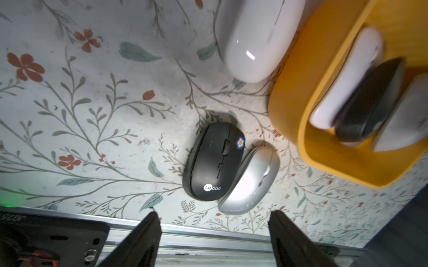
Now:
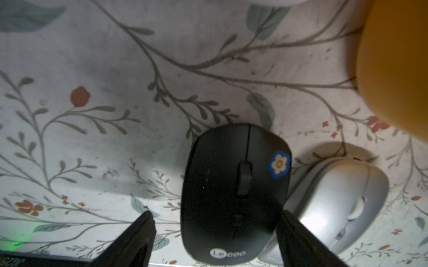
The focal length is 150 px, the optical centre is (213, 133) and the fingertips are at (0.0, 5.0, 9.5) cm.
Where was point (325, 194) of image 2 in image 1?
[254, 161]
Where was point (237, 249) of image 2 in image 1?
[217, 185]
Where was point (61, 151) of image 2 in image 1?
[120, 123]
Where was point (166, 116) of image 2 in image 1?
[189, 113]
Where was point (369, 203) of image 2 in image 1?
[272, 168]
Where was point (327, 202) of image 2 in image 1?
[255, 165]
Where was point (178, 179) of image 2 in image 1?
[184, 150]
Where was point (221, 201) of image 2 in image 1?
[213, 156]
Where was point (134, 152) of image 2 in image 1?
[165, 130]
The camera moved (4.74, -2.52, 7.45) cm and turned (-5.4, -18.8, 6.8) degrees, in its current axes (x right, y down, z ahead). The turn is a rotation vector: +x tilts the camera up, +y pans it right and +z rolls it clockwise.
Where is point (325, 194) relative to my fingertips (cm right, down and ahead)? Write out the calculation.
Match in image 1: (254, 161)
Lens distortion: small
Corrected for the turn = (254, 161) rotated by (5.4, 18.8, -6.8) degrees = (316, 141)
Shift in y = 141 - 194 = -53 px
Pixels from centre = 141 - 133 = 8 px
Depth = (focal length * move down - pixels from centre * move ahead) / shift = (150 * (-2.52) - 8 * 7.45) / (-53) = (-378 - 59.6) / (-53) = -437.6 / (-53) = 8.3 cm
Right of the camera ~ 6.2 cm
Down from the camera ~ 3.2 cm
Offset = (right, down, depth) - fingertips = (6.2, 3.2, 8.3) - (0.0, 5.0, 9.5) = (6.2, -1.8, -1.2) cm
Between the fingers? no
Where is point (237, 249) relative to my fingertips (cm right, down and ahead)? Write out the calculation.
Match in image 1: (217, 185)
Lens distortion: small
Corrected for the turn = (217, 185) rotated by (5.4, 18.8, -6.8) degrees = (273, 169)
Shift in y = 169 - 249 = -80 px
Pixels from centre = 169 - 133 = 36 px
Depth = (focal length * move down - pixels from centre * move ahead) / shift = (150 * (-2.52) - 36 * 7.45) / (-80) = (-378 - 268.2) / (-80) = -646.2 / (-80) = 8.1 cm
Right of the camera ~ 1.3 cm
Down from the camera ~ 5.9 cm
Offset = (right, down, depth) - fingertips = (1.3, 5.9, 8.1) - (0.0, 5.0, 9.5) = (1.3, 0.9, -1.4) cm
Between the fingers? yes
